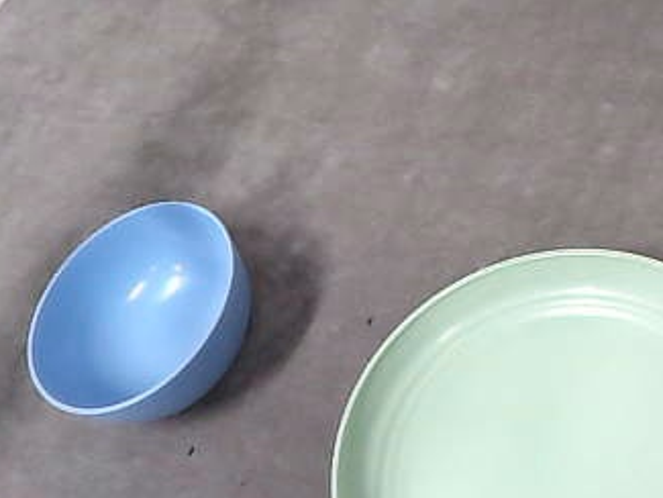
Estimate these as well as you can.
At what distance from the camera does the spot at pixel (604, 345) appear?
Depth: 42.4 cm.
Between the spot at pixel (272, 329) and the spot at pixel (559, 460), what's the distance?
I'd say 19.3 cm.
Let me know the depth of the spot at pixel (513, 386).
About 43.0 cm from the camera.
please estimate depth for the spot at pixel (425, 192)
The camera is 53.5 cm from the spot at pixel (425, 192).
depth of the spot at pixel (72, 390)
The camera is 51.5 cm from the spot at pixel (72, 390).
